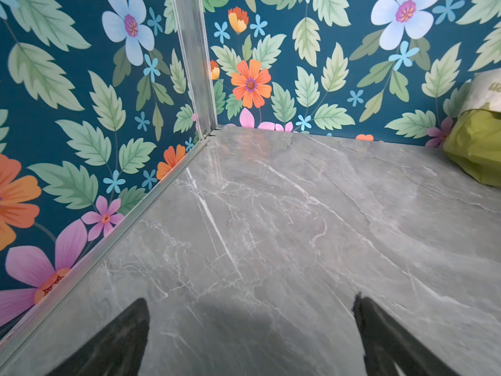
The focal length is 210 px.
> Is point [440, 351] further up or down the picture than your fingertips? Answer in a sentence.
Point [440, 351] is further down in the picture.
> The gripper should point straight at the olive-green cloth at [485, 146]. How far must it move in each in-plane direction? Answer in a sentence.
Before approaching the olive-green cloth, the arm must first move 0.29 m right and 0.01 m up.
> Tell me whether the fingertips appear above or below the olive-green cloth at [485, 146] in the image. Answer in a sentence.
The fingertips appear below the olive-green cloth at [485, 146] in the image.
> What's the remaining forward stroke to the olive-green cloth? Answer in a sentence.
For the fingertips to be even with the olive-green cloth, the arm must advance 0.20 m.
